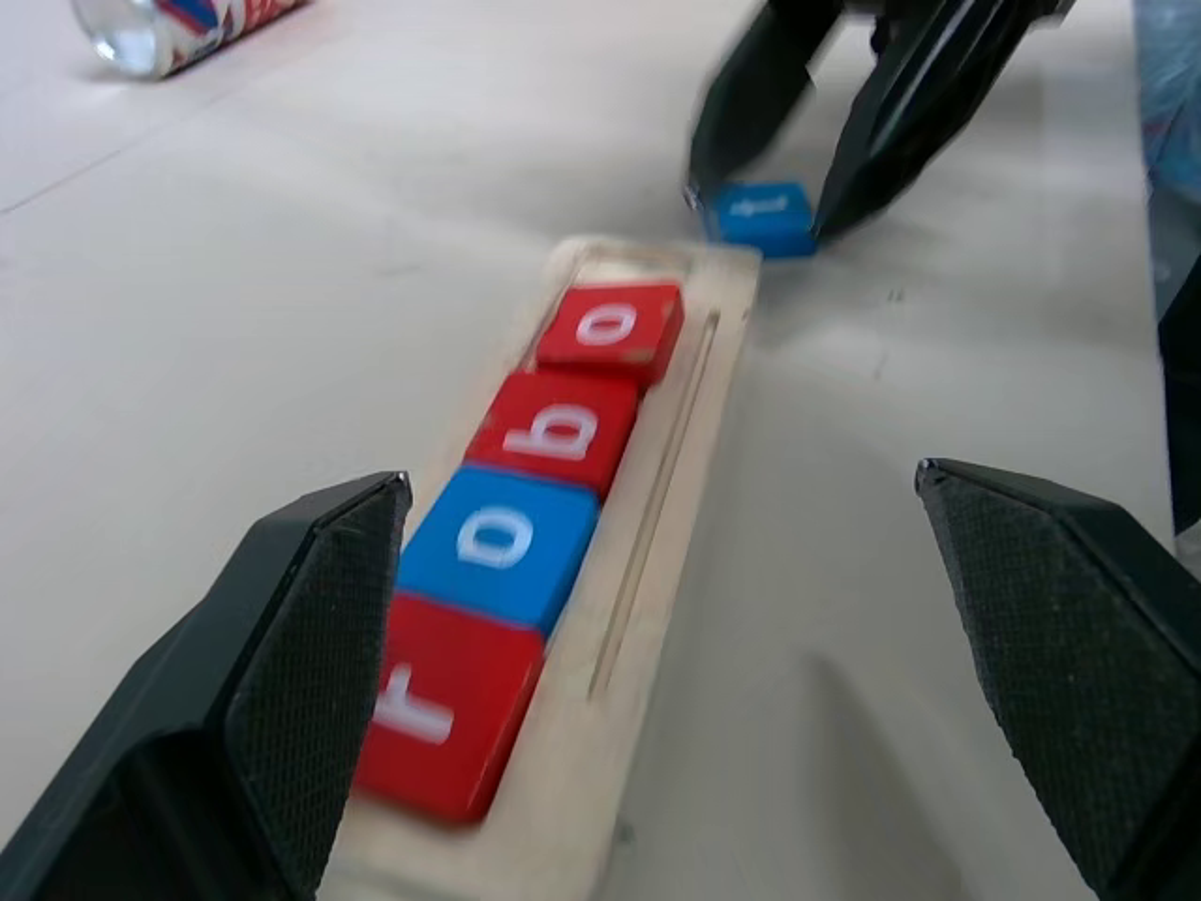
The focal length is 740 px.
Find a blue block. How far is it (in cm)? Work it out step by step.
Pixel: (498, 549)
Opposite edges: (425, 518), (579, 568)
Apparent size = sqrt((579 - 425)**2 + (568 - 518)**2) = 162 px
True size ~ 3.2 cm
Depth = focal length * true size / apparent size = 740 * 3.2 / 162 = 14.6 cm
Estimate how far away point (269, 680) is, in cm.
6.2
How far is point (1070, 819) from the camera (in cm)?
7.0
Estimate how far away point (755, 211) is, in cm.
21.0
